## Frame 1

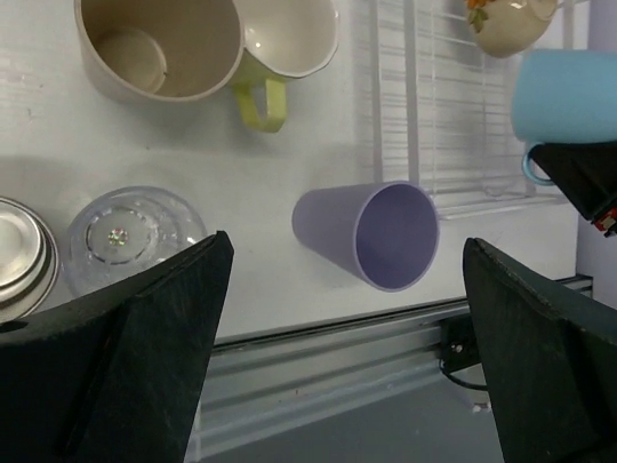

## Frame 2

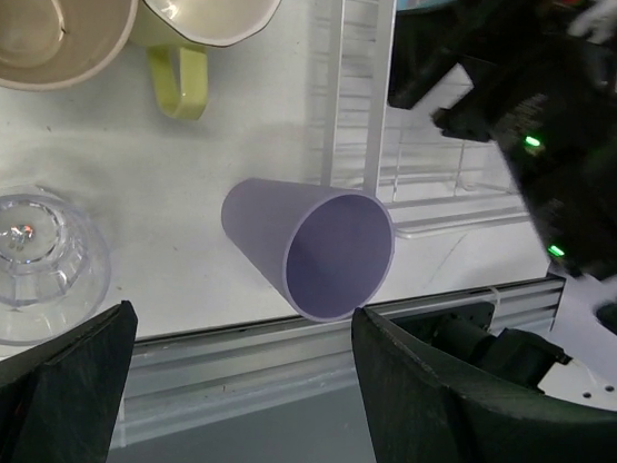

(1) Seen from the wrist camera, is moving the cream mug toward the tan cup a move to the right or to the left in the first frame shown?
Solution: Left.
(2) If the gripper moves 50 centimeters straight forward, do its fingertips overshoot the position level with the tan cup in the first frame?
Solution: Yep.
